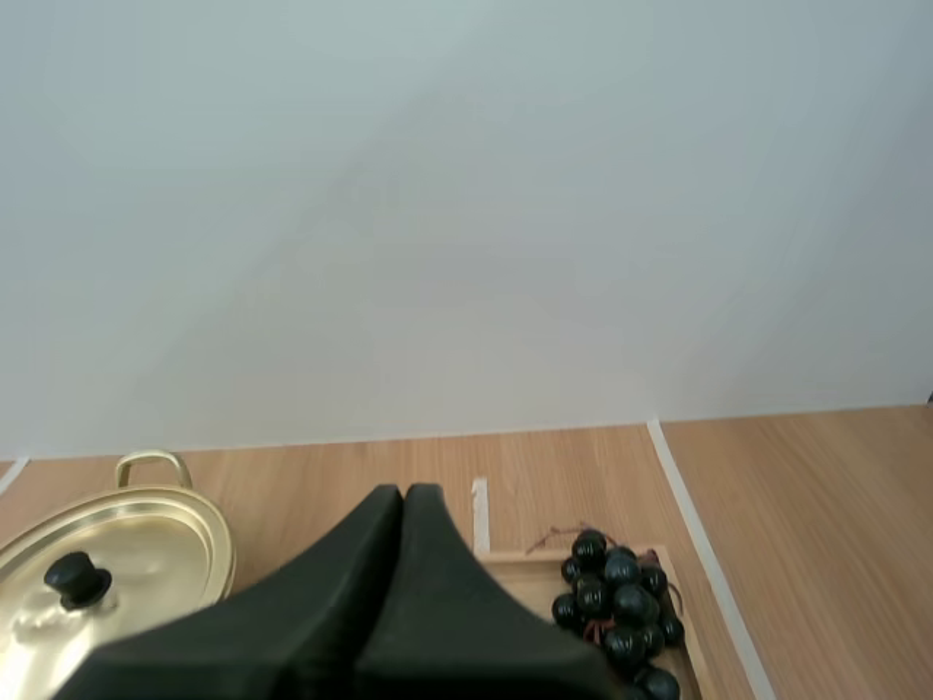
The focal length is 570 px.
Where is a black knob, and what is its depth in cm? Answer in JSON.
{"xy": [82, 584], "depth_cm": 32.5}
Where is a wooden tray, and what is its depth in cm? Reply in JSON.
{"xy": [529, 576], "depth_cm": 39.9}
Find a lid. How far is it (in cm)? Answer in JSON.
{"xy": [134, 557], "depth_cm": 36.0}
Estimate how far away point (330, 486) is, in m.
0.499
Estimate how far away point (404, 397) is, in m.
0.516
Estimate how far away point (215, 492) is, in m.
0.503
